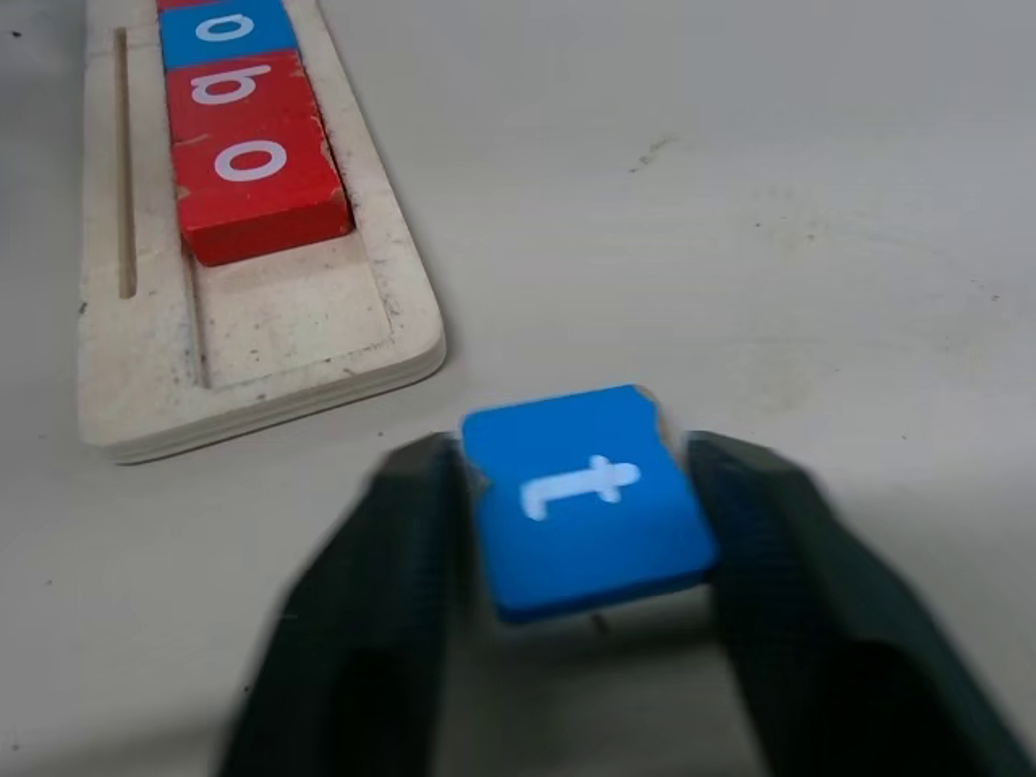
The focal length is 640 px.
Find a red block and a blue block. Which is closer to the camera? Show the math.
Red block: at (246, 89), depth ≈ 14.3 cm
Blue block: at (588, 510), depth ≈ 9.0 cm
Comparison: 9.0 < 14.3
Closer: blue block
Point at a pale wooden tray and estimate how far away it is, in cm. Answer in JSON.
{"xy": [199, 355], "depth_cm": 10.9}
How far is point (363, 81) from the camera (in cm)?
15.9
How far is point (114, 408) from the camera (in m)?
0.10
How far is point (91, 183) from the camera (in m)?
0.14
